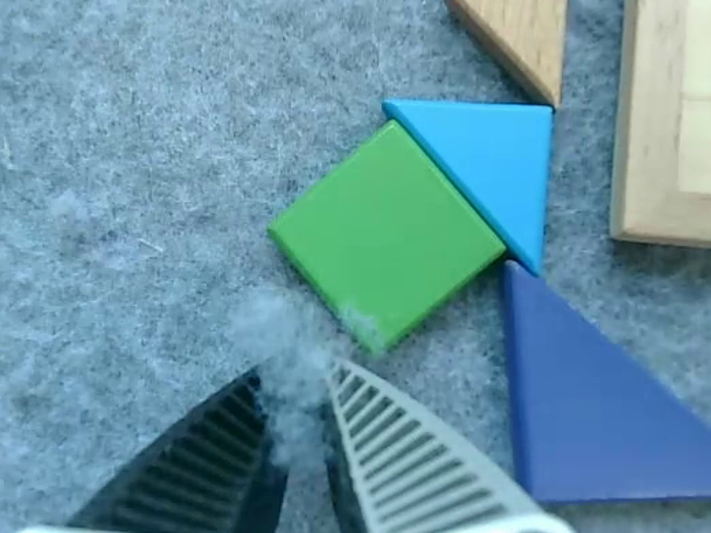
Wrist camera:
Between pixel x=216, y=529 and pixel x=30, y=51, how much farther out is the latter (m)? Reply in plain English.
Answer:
Pixel x=30, y=51 is farther by 0.053 metres.
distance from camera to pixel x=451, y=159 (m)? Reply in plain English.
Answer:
Somewhere near 0.122 metres.
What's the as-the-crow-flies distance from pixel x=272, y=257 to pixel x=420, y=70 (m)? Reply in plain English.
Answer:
Best guess: 0.051 metres.
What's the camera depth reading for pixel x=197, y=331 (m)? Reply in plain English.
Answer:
That's 0.132 metres.
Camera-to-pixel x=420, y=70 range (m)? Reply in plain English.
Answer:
It's roughly 0.133 metres from the lens.
